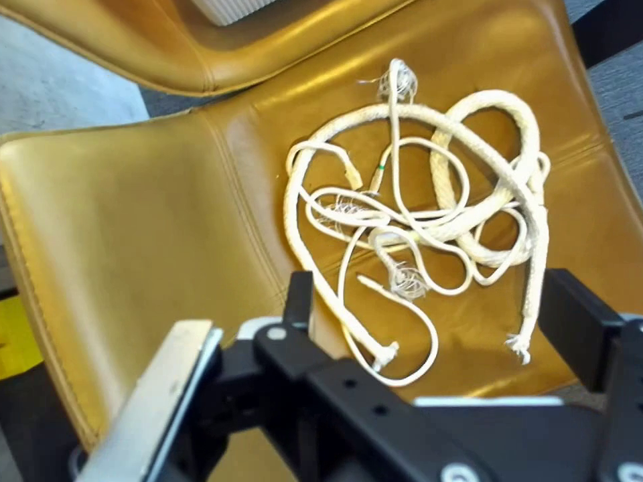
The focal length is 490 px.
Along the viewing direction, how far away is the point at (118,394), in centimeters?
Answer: ~27.4 cm
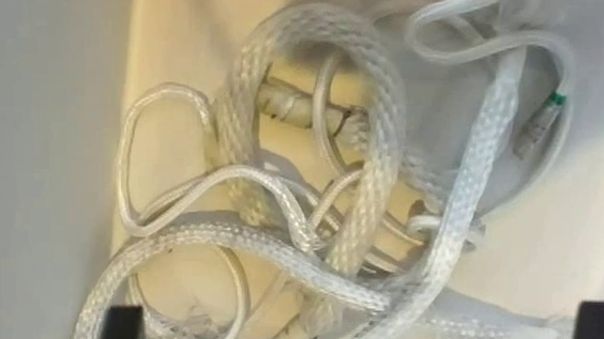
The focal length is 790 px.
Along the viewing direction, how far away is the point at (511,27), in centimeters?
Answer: ~38.5 cm
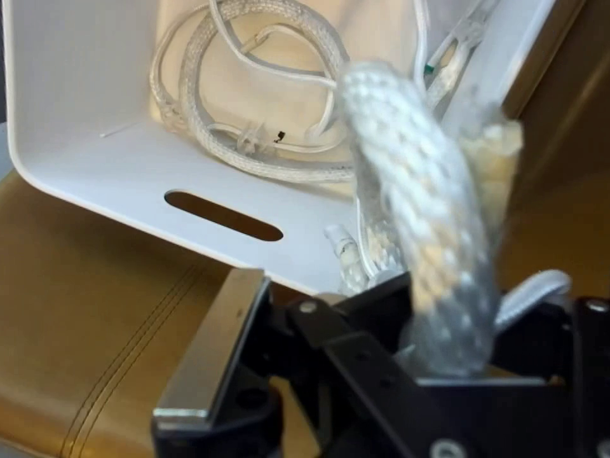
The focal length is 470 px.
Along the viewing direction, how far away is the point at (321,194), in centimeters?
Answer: ~44.5 cm
